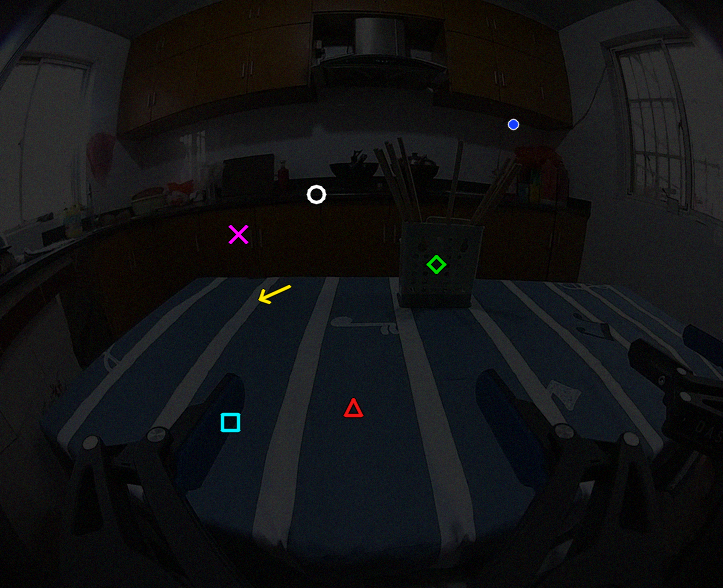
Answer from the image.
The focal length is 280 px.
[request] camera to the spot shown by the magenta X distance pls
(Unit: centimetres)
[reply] That's 148.7 cm.
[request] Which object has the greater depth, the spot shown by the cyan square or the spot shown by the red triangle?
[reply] My answer is the spot shown by the red triangle.
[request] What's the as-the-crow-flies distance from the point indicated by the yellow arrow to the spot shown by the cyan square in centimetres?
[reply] I'd say 41.8 cm.
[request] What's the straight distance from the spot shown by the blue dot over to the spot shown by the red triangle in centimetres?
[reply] About 251.7 cm.
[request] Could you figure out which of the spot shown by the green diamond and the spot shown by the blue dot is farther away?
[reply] The spot shown by the blue dot is farther.
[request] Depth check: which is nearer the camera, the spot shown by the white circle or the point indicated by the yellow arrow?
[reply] The point indicated by the yellow arrow, I think.
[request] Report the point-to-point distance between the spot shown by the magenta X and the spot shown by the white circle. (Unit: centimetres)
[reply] Close to 50.9 cm.
